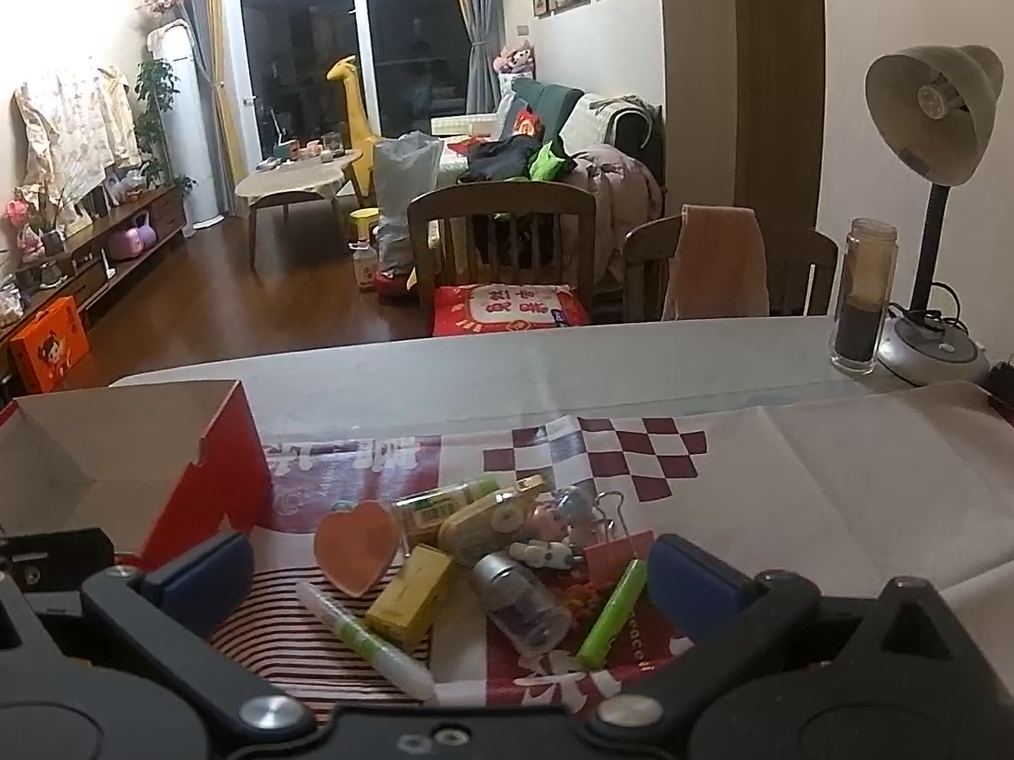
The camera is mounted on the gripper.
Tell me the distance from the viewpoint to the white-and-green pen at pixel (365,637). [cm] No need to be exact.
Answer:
36
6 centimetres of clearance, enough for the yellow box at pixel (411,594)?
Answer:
Yes.
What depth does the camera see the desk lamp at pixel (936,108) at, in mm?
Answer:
406
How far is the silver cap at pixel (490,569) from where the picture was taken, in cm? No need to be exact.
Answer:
39
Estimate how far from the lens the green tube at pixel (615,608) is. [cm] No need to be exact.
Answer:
37
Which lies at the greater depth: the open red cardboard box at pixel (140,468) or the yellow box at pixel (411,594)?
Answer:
open red cardboard box
